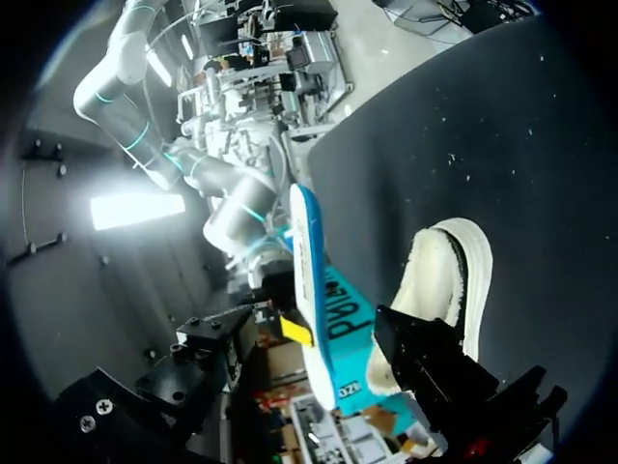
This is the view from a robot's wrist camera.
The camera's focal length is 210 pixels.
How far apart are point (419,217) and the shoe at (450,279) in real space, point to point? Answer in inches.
4.3 inches

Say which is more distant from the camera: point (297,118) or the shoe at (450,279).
point (297,118)

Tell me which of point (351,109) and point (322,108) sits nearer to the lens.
point (351,109)

